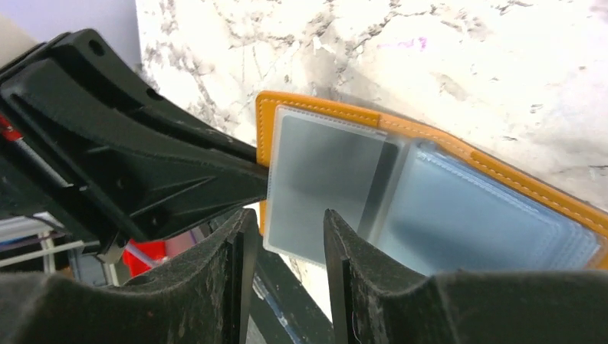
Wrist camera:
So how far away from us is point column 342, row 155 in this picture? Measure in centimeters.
Looks like 15.1 cm.
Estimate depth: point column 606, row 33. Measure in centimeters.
Maybe 9.1 cm.
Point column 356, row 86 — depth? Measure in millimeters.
172 mm from the camera.
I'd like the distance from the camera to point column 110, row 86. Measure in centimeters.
It's roughly 15.6 cm from the lens.
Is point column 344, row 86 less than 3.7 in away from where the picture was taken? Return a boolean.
false
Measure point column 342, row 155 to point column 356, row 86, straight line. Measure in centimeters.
My estimate is 4.3 cm.
